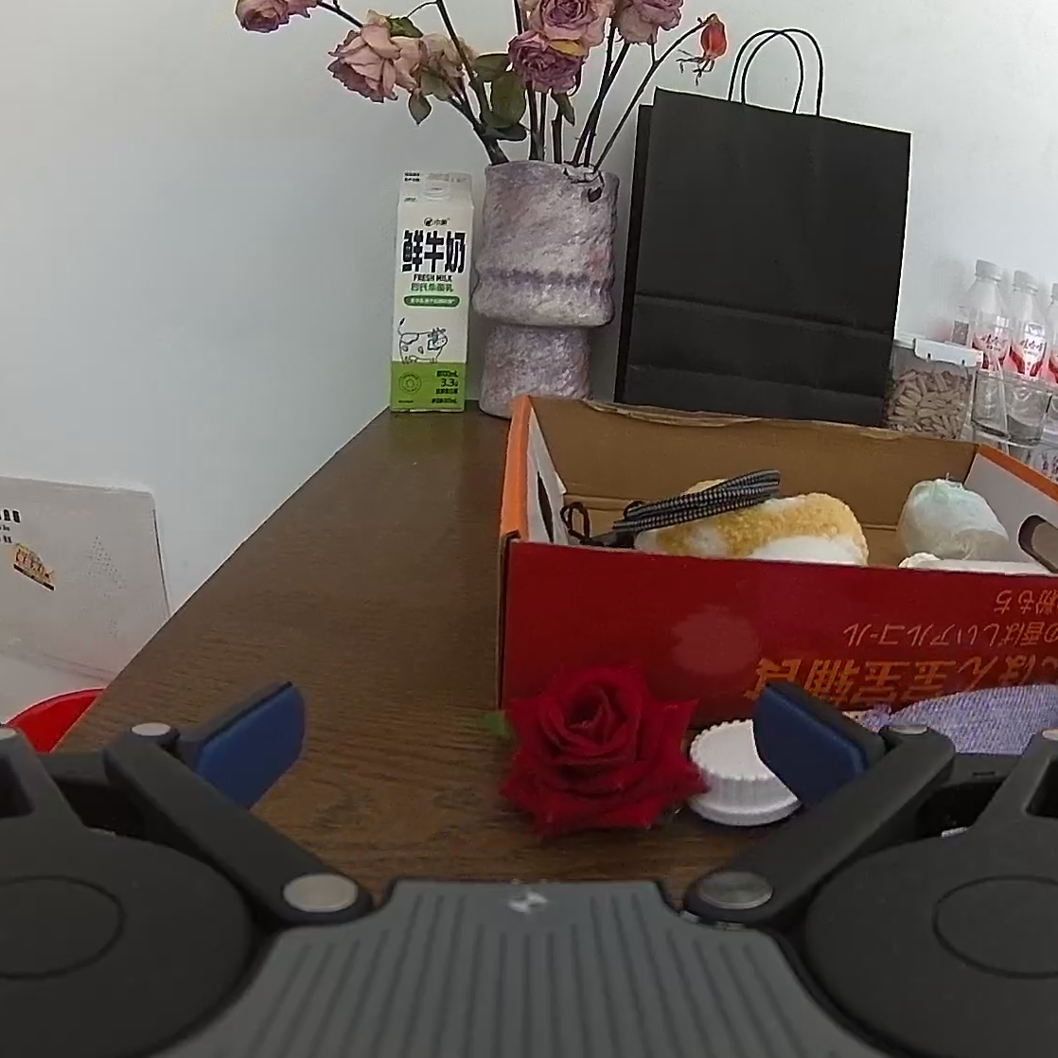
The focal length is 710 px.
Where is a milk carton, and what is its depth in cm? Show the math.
Location: (432, 260)
Edges: (394, 290), (469, 293)
Size in the image = sqrt((469 - 394)^2 + (293 - 290)^2) = 75 px
Physical size ≈ 7.0 cm
Distance from the camera = focal length * physical size / size in the image = 710 * 7.0 / 75 = 66.3 cm
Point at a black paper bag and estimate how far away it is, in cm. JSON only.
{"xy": [764, 218], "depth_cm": 57.7}
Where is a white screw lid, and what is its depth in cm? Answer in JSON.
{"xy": [743, 795], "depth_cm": 18.9}
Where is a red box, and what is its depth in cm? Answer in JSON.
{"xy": [712, 628], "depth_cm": 22.2}
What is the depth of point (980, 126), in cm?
60.0
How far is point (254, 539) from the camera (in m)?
0.374
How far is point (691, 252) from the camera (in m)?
0.592
